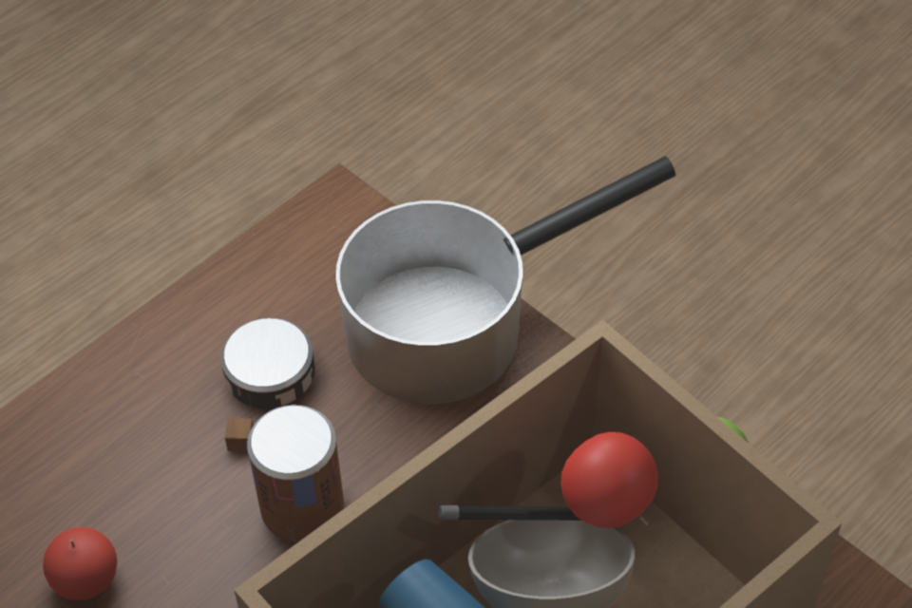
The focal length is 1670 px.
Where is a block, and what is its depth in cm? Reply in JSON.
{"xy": [237, 433], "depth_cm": 149.9}
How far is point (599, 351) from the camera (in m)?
1.391
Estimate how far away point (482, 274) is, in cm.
162.2
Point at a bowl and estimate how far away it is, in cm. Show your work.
Pixel: (551, 564)
Edges: (469, 563), (633, 563)
Size in pixels = 633 - 469 = 164 px
Actual size: about 12.8 cm
Distance = focal length * actual size / size in pixels = 1670 * 12.8 / 164 = 130.3 cm
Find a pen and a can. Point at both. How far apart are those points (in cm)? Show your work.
Pen: at (506, 513), depth: about 132.1 cm
Can: at (295, 470), depth: about 137.0 cm
Difference across the image: about 17.4 cm
Depth difference = 137.0 - 132.1 = 4.9 cm
Distance = sqrt(difference across the image^2 + depth difference^2) = sqrt(17.4^2 + 4.9^2) = 18.1 cm
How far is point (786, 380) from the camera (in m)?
2.331
